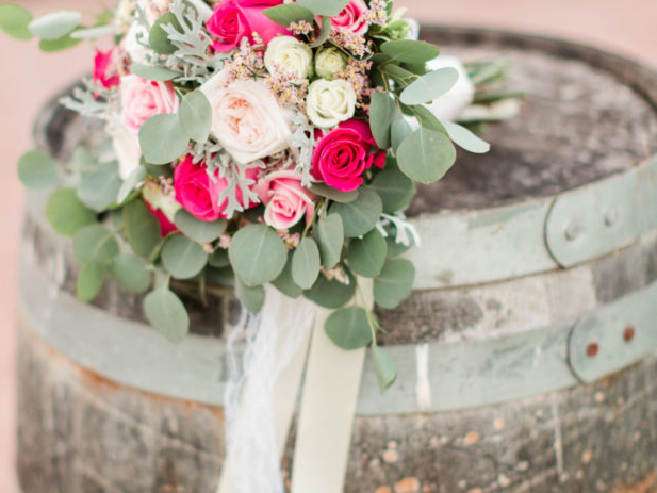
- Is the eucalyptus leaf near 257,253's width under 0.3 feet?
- Yes
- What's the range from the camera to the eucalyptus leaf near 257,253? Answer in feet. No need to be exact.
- 4 feet
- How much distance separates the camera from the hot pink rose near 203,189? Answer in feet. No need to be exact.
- 4 feet
